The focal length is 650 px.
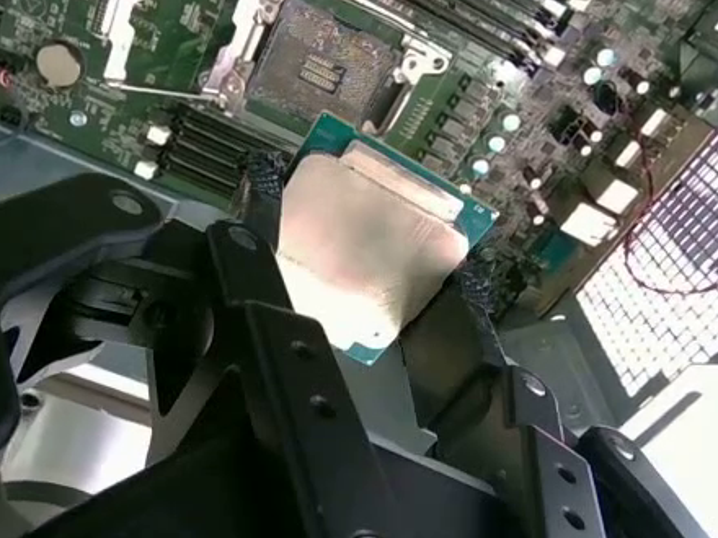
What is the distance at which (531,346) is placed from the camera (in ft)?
1.070

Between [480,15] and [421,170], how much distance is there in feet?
0.604

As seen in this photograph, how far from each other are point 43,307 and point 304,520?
4.9 centimetres

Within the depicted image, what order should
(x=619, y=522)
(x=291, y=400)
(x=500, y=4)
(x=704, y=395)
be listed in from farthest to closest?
(x=500, y=4)
(x=704, y=395)
(x=619, y=522)
(x=291, y=400)

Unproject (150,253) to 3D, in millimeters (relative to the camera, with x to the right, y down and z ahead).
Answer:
(-33, -2, 101)

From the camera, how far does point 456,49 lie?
0.307m

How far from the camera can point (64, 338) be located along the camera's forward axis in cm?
9.6

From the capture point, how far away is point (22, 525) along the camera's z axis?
0.198 ft

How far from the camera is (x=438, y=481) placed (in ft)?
0.287

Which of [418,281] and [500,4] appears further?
[500,4]

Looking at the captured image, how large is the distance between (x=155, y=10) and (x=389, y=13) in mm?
105

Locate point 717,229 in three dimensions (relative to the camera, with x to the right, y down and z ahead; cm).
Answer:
(14.6, -1.6, 27.7)

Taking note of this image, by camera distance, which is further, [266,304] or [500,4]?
[500,4]

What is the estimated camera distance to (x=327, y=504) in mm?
64

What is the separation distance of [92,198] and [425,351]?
0.082 meters

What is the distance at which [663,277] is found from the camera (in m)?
0.293

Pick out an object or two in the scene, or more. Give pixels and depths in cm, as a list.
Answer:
- cpu cover [237, 44]: 29.4 cm

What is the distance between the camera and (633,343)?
0.292m
